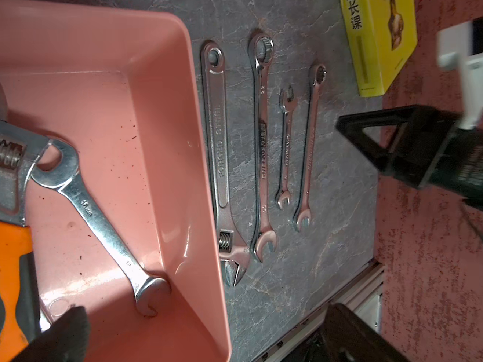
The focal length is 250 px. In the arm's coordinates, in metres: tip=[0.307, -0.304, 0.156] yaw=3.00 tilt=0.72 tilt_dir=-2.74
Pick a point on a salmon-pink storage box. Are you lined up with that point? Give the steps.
Salmon-pink storage box: at (95, 69)
Spot straight below the gripper: (107, 225)
Gap right in the picture ≈ -0.001 m
Gap up in the picture ≈ 0.116 m
Picture right, in the arm's axes = (cos(yaw), sin(yaw)) = (cos(3.00), sin(3.00)) = (-0.990, 0.141)
Picture up, in the arm's axes = (-sin(yaw), cos(yaw)) = (-0.141, -0.990)
Move = gap right * picture right + gap up * picture up = -0.001 * (-0.990, 0.141) + 0.116 * (-0.141, -0.990) = (-0.015, -0.115) m
Target = tip + move = (0.307, -0.304) + (-0.015, -0.115) = (0.292, -0.419) m
Length of the move = sqrt((-0.015)^2 + (-0.115)^2) = 0.116 m
Lined up (within 0.02 m)? 0.116 >= 0.02, so no
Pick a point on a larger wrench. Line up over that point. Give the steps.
Larger wrench: at (235, 253)
Spot straight below the gripper: (107, 225)
Gap right in the picture ≈ 0.138 m
Gap up in the picture ≈ -0.056 m
Picture right, in the arm's axes = (cos(yaw), sin(yaw)) = (cos(3.00), sin(3.00)) = (-0.990, 0.141)
Picture up, in the arm's axes = (-sin(yaw), cos(yaw)) = (-0.141, -0.990)
Move = gap right * picture right + gap up * picture up = 0.138 * (-0.990, 0.141) + (-0.056) * (-0.141, -0.990) = (-0.129, 0.075) m
Target = tip + move = (0.307, -0.304) + (-0.129, 0.075) = (0.178, -0.229) m
Length of the move = sqrt((-0.129)^2 + 0.075^2) = 0.149 m
Lined up before the move (within 0.02 m)? 0.149 >= 0.02, so no
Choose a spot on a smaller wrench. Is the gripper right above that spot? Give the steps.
Smaller wrench: at (288, 104)
Spot straight below the gripper: (107, 225)
Gap right in the picture ≈ 0.237 m
Gap up in the picture ≈ 0.111 m
Picture right, in the arm's axes = (cos(yaw), sin(yaw)) = (cos(3.00), sin(3.00)) = (-0.990, 0.141)
Picture up, in the arm's axes = (-sin(yaw), cos(yaw)) = (-0.141, -0.990)
Move = gap right * picture right + gap up * picture up = 0.237 * (-0.990, 0.141) + 0.111 * (-0.141, -0.990) = (-0.250, -0.076) m
Target = tip + move = (0.307, -0.304) + (-0.250, -0.076) = (0.057, -0.380) m
Length of the move = sqrt((-0.250)^2 + (-0.076)^2) = 0.261 m
Lined up (within 0.02 m)? 0.261 >= 0.02, so no
